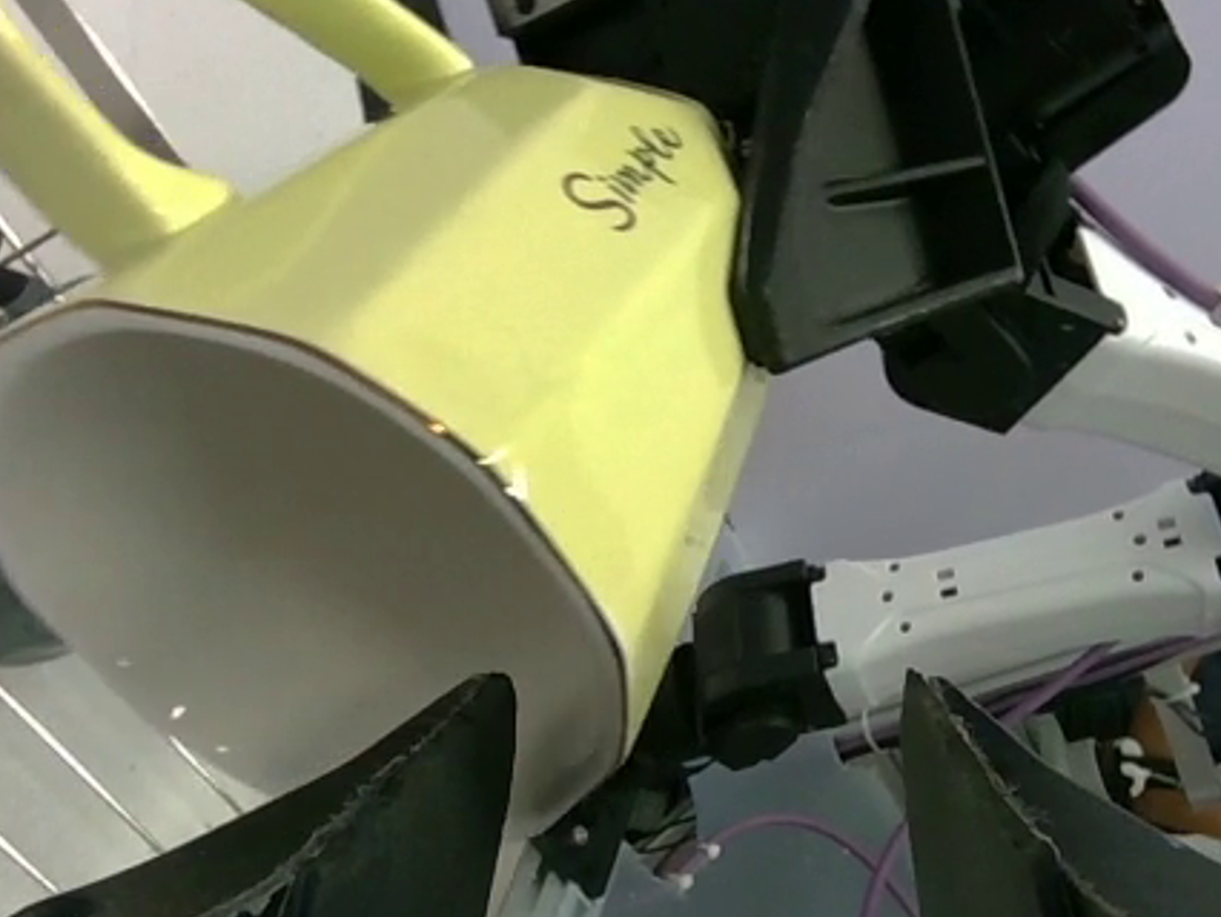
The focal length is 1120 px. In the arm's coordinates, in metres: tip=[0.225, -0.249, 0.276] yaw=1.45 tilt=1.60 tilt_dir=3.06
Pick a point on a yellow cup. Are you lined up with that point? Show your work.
Yellow cup: pixel (482, 302)
Spot straight below the gripper: left of the picture
Offset right in the picture ≈ -0.058 m, ignoring height (the point only appears right of the landing spot because of the viewpoint)
Offset up in the picture ≈ 0.023 m
Picture right, in the arm's axes = (cos(yaw), sin(yaw)) = (cos(1.45), sin(1.45)) = (0.121, 0.993)
Picture up, in the arm's axes = (-sin(yaw), cos(yaw)) = (-0.993, 0.121)
Move = offset right · picture right + offset up · picture up = -0.058 · (0.121, 0.993) + 0.023 · (-0.993, 0.121) = (-0.030, -0.055) m
New position = tip + move = (0.225, -0.249) + (-0.030, -0.055) = (0.195, -0.304) m
Distance to move = √((-0.030)² + (-0.055)²) = 0.063 m
Lined up (within 0.02 m)? 0.063 ≥ 0.02, so no
